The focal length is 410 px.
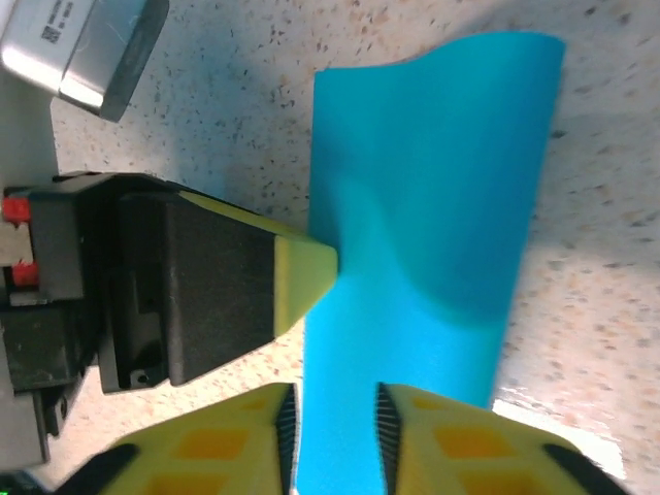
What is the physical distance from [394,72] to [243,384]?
16.2cm

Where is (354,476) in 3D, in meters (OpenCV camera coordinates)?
(0.010, 0.102, 0.181)

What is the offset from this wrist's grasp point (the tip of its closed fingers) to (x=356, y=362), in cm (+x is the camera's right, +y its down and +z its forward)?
(0.9, 1.1, 7.5)

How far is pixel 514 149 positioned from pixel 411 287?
5.6 centimetres

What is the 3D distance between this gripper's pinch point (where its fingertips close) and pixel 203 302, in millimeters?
53

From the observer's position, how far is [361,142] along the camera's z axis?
0.486 feet

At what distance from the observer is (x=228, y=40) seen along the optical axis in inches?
6.69

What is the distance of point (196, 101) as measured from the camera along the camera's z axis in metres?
0.19

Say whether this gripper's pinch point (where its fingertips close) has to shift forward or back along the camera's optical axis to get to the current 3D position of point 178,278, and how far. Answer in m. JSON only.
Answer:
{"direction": "forward", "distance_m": 0.025}

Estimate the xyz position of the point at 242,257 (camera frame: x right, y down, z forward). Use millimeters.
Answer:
(-27, 2, 123)

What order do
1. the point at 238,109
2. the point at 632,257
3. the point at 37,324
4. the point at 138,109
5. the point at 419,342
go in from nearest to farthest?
the point at 37,324 < the point at 632,257 < the point at 419,342 < the point at 238,109 < the point at 138,109

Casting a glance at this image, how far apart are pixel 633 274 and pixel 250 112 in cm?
14.9

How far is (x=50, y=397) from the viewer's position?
0.324 feet

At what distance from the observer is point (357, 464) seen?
0.586 ft

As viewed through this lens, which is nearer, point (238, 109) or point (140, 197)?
point (140, 197)

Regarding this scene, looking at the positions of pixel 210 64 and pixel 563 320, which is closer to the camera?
pixel 563 320

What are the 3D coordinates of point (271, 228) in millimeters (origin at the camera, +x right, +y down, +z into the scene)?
(-21, -8, 140)

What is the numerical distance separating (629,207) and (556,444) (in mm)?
81

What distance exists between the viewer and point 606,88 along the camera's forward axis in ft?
0.36

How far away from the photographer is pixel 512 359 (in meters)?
0.14

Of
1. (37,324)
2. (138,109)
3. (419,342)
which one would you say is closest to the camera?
(37,324)

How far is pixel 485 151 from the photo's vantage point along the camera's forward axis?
0.397ft

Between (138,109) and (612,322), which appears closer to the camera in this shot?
(612,322)

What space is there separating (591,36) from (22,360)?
164mm

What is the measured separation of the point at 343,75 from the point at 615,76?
8.4 cm

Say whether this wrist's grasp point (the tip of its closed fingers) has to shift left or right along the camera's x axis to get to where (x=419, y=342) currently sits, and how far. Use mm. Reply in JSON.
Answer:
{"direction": "right", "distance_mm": 31}

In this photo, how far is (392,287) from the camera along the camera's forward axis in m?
0.15
